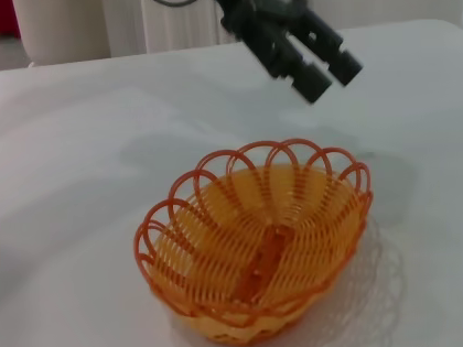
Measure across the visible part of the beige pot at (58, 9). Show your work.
Actual size ~ 27.8 cm
Opposite edges: (15, 13), (101, 0)
Apparent size = sqrt((101 - 15)**2 + (13 - 0)**2) = 87 px
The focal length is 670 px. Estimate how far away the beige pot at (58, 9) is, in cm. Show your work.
Depth = focal length * actual size / apparent size = 670 * 27.8 / 87 = 214.1 cm
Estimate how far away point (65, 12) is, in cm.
211.0
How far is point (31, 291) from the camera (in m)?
0.402
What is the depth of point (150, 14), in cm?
192.5
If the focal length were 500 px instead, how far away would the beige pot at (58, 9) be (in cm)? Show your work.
Depth = focal length * actual size / apparent size = 500 * 27.8 / 87 = 159.8 cm
